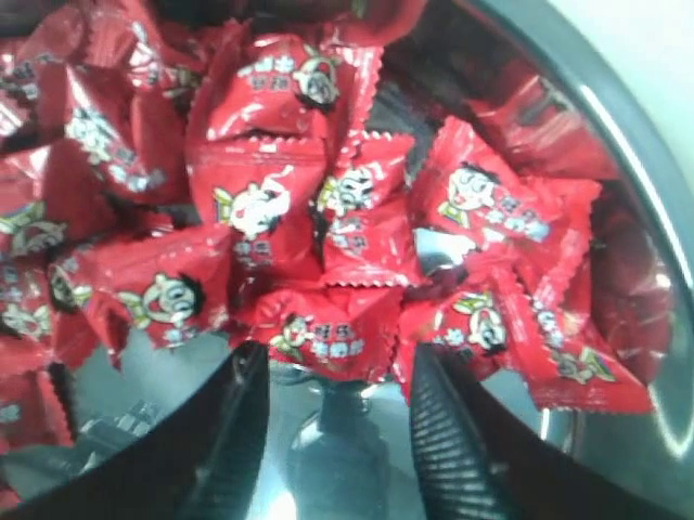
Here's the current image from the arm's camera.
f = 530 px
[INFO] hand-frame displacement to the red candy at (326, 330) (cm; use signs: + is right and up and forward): [-0.3, 1.2, 0.2]
